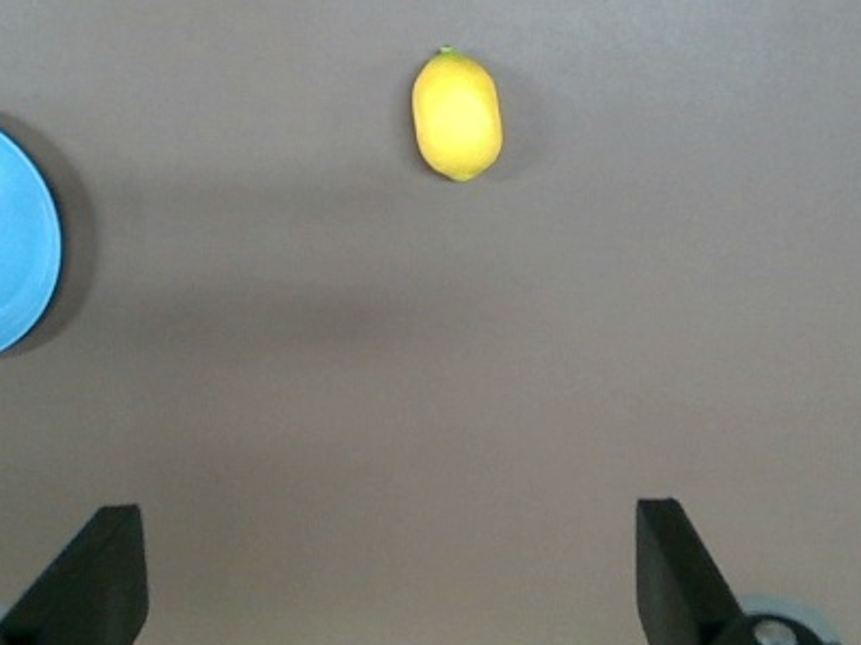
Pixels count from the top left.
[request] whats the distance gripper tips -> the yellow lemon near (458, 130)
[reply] approximately 40.6 cm
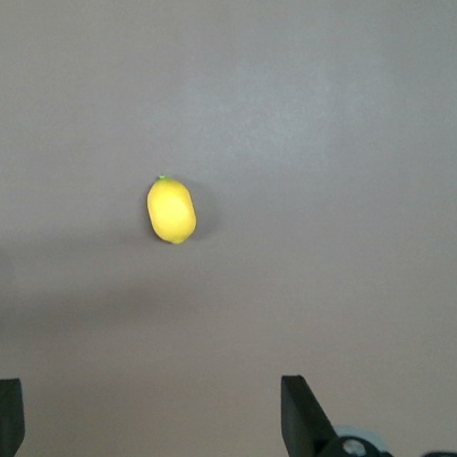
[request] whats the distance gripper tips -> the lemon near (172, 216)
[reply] approximately 40.2 cm
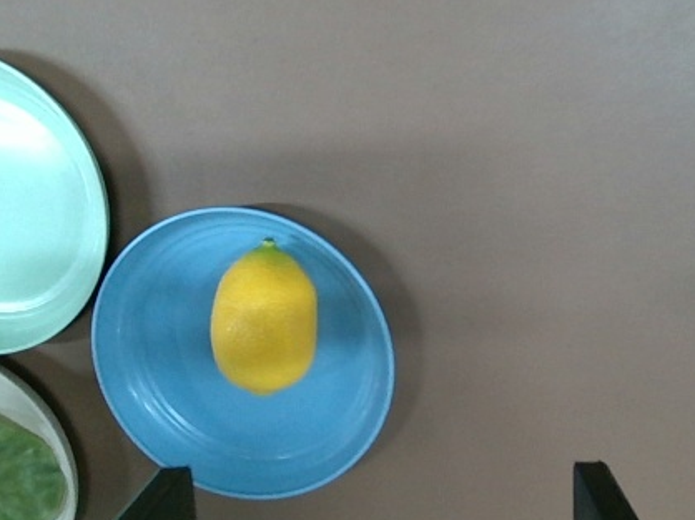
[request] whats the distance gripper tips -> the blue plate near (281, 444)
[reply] approximately 28.9 cm
